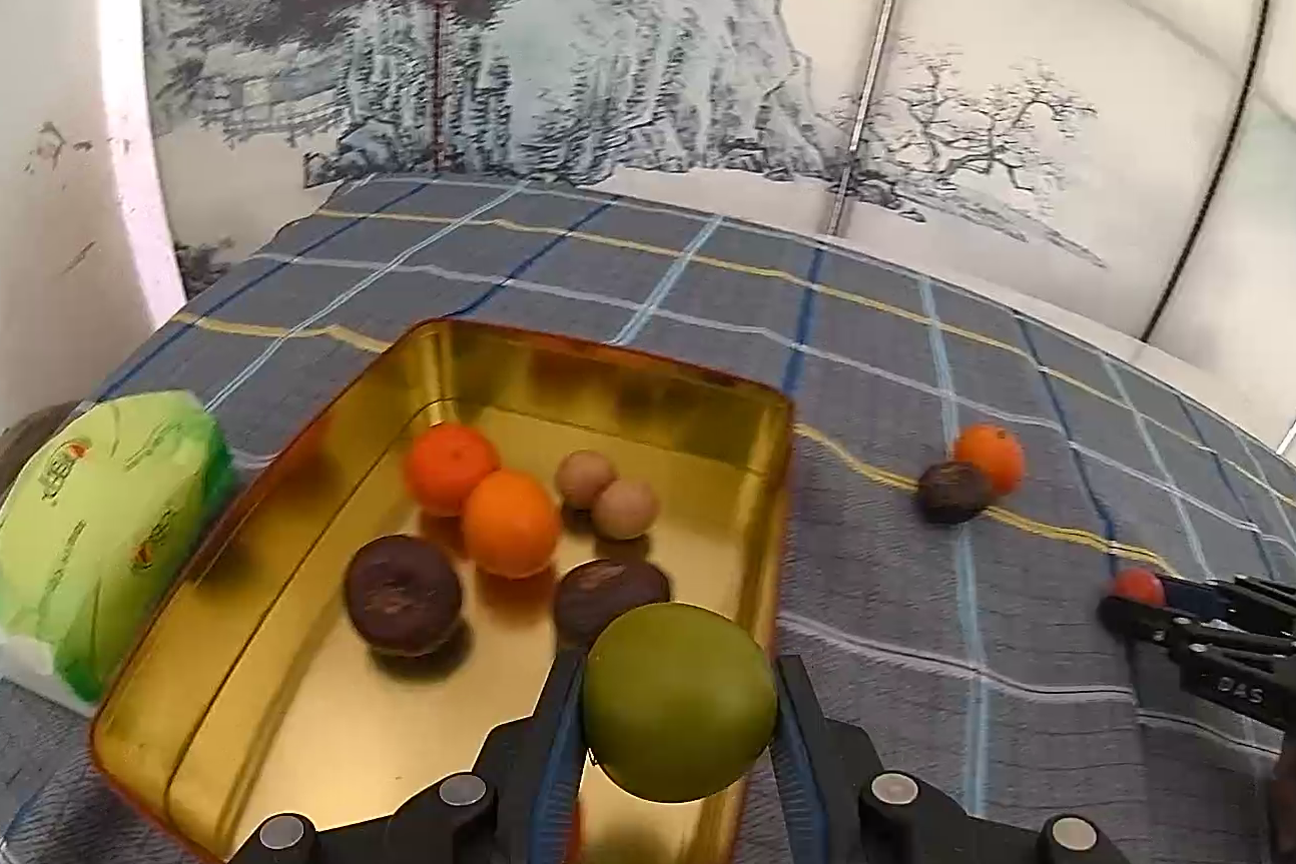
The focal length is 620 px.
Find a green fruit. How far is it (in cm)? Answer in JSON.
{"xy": [681, 704], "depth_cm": 10.0}
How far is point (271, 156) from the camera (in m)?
0.58
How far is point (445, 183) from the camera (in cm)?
56.1
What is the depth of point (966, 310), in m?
0.50
